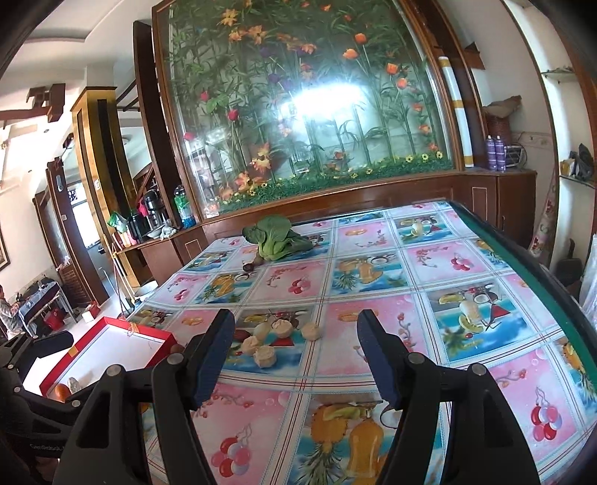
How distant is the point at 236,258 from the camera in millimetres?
587

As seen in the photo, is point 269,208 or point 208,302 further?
point 269,208

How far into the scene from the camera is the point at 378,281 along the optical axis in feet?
1.095

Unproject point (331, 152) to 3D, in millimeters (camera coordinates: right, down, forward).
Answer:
(205, -575, 1234)

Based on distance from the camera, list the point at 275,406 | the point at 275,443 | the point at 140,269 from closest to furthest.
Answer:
1. the point at 275,443
2. the point at 275,406
3. the point at 140,269

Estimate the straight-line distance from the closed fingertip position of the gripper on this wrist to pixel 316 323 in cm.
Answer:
16.9

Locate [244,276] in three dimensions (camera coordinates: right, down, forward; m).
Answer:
(-0.108, 0.051, 0.475)

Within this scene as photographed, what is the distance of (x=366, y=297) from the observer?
307 millimetres

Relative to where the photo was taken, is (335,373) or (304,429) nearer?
(304,429)

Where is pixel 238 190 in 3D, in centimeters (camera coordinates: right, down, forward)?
(-36.0, -38.7, 138.6)

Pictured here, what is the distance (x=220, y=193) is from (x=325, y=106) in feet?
2.816

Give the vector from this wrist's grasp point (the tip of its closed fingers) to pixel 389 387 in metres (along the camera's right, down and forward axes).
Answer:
(0.031, 0.010, -0.064)

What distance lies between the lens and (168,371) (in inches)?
2.47

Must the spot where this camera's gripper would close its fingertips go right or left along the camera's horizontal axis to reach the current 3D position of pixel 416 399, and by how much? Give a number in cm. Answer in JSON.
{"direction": "right", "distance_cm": 3.5}

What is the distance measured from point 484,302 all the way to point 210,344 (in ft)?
1.000

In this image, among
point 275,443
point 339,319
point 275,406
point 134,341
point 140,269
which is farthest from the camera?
point 140,269

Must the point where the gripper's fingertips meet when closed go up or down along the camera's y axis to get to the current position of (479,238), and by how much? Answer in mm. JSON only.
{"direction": "up", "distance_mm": 63}

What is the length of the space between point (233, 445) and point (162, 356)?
17.4 centimetres

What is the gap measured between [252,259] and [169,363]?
491mm

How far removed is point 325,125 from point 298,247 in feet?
3.331

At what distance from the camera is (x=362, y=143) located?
3.878ft

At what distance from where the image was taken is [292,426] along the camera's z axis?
0.160 meters

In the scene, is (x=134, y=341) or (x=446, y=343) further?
(x=134, y=341)

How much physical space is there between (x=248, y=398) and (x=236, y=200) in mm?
1353

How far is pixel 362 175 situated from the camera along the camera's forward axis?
1217mm

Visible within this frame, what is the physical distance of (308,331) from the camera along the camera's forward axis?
0.262 metres

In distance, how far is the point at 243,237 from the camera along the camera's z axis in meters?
0.725
